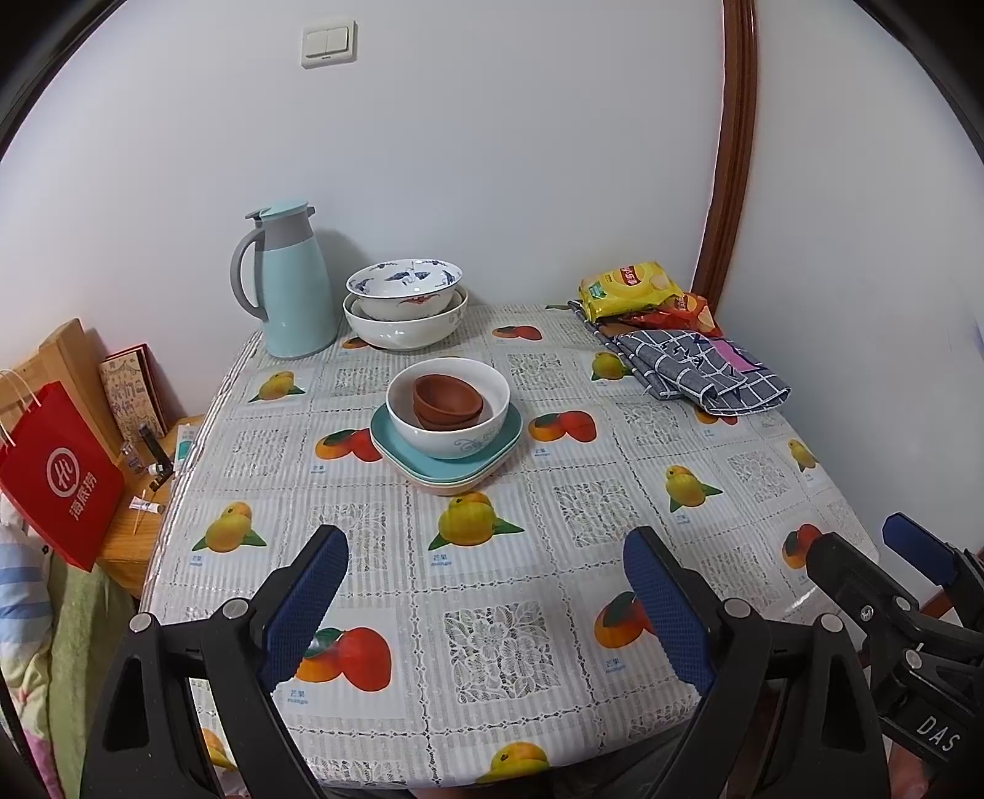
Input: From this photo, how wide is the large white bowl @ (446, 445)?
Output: 11.7 centimeters.
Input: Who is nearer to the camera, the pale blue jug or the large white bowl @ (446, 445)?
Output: The large white bowl.
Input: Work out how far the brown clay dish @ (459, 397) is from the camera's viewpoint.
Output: 40.2 centimeters.
